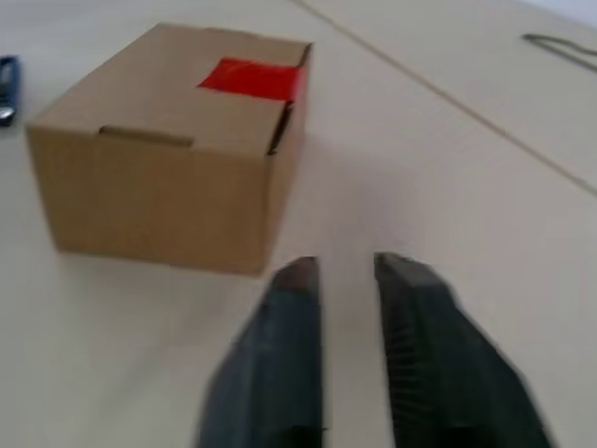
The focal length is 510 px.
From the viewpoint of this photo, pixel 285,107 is 19.7 cm away.
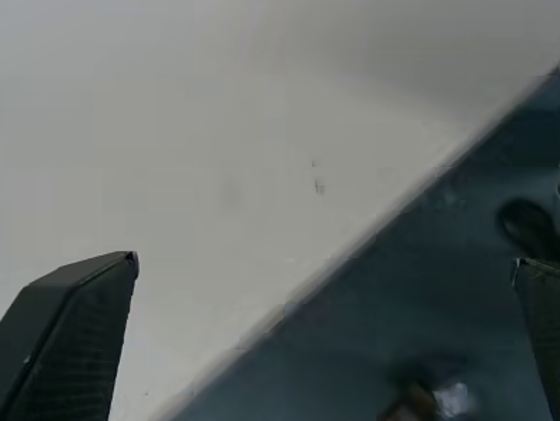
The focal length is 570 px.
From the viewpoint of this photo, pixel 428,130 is 22.9 cm away.
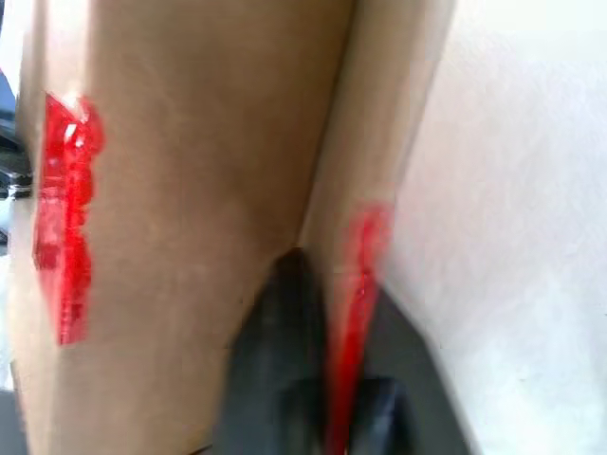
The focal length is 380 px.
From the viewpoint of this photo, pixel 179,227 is 7.7 cm away.
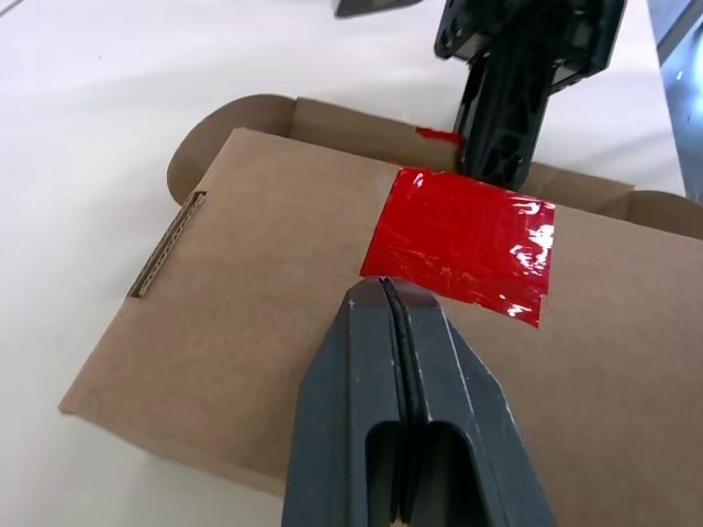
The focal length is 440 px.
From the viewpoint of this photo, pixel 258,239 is 11.5 cm away.
